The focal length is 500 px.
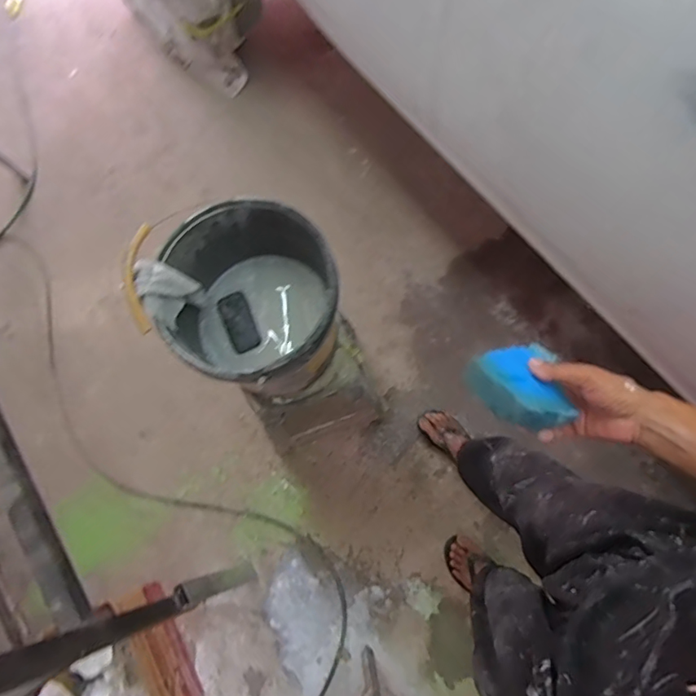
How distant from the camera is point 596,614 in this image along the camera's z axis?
434 millimetres

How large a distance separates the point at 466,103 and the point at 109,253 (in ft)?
4.48

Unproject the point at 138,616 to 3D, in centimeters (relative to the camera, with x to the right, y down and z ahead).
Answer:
(-35.8, 46.0, 85.5)

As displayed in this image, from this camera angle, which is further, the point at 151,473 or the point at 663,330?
the point at 151,473

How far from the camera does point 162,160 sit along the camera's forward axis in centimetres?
175.5

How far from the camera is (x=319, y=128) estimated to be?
177.1 cm

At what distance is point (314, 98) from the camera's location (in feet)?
5.79

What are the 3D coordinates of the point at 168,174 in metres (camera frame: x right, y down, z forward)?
(-0.626, -0.603, 1.736)

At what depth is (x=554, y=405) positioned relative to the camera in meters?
0.55

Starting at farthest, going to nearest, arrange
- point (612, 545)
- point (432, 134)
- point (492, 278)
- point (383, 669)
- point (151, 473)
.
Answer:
point (492, 278) → point (151, 473) → point (383, 669) → point (432, 134) → point (612, 545)

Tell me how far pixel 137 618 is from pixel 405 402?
89.3 cm

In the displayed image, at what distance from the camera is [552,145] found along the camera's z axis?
74.4cm

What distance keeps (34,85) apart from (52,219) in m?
0.54

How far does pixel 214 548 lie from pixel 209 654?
10.45 inches

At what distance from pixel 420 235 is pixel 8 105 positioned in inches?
65.53

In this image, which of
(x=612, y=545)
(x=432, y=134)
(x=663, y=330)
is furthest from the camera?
(x=432, y=134)

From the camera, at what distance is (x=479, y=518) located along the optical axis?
139.4cm

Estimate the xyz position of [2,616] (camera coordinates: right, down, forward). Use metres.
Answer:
(-0.880, 0.685, 1.271)

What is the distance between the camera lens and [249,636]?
53.35 inches

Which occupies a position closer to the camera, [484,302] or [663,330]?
[663,330]

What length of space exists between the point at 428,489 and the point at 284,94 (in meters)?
1.41

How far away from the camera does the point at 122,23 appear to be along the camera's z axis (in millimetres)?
1809
